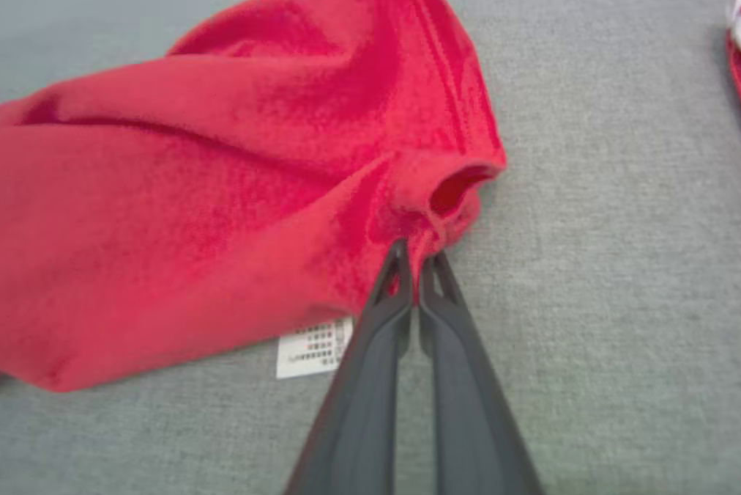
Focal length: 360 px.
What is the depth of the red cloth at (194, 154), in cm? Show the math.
True span ≈ 10.3 cm
Edges: (166, 53), (248, 343)
Span in pixels = √((248 − 166)² + (343 − 53)²) = 301 px
Distance = focal length × true span / span in pixels = 360 × 10.3 / 301 = 12.3 cm
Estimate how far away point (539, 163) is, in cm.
13.8
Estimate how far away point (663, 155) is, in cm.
13.3
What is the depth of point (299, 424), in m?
0.108
